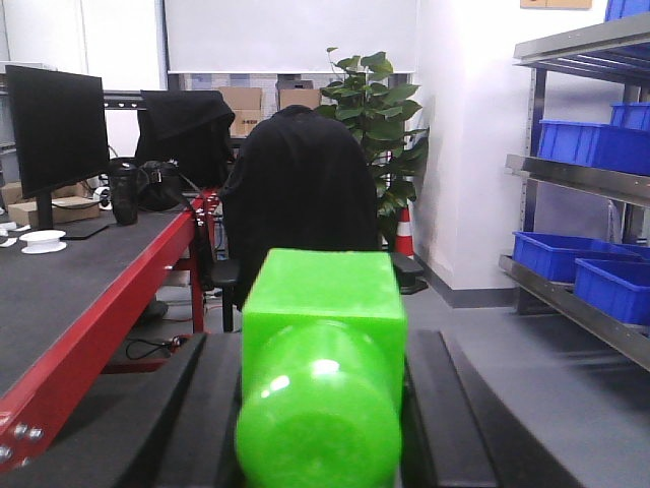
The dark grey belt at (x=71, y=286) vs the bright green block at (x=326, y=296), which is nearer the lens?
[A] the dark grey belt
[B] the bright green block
[B] the bright green block

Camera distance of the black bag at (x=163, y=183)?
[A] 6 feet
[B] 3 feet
[A] 6 feet

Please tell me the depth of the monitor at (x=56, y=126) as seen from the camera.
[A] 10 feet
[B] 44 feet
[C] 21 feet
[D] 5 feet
[D] 5 feet

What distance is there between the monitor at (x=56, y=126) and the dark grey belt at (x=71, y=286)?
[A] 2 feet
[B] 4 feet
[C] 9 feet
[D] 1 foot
[A] 2 feet

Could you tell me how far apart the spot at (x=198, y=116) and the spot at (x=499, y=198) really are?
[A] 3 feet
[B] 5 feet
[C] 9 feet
[B] 5 feet

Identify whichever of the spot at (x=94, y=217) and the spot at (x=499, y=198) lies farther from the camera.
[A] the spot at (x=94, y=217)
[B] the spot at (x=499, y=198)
[B] the spot at (x=499, y=198)

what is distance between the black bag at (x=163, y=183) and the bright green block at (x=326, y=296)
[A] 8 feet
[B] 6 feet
[B] 6 feet

